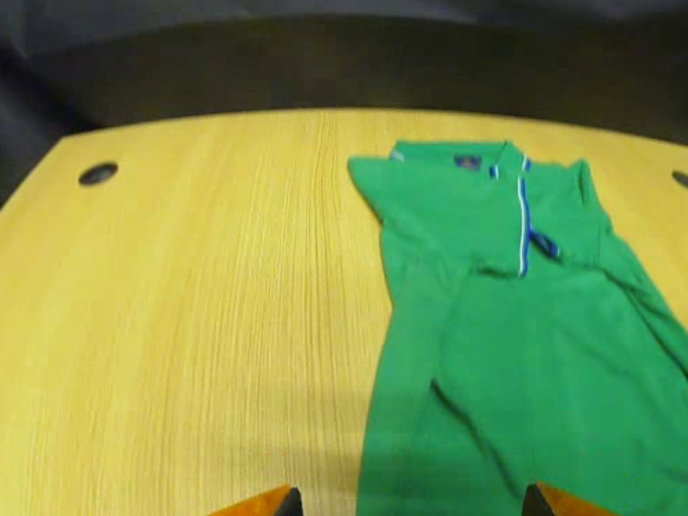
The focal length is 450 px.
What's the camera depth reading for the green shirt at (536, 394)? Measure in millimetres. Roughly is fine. Approximately 250 mm
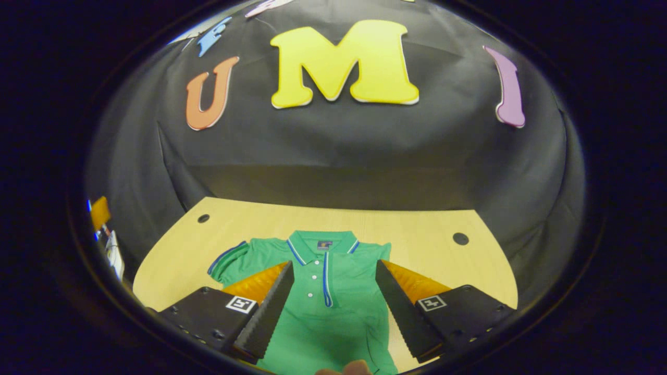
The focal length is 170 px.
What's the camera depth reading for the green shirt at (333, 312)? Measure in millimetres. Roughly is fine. Approximately 226 mm
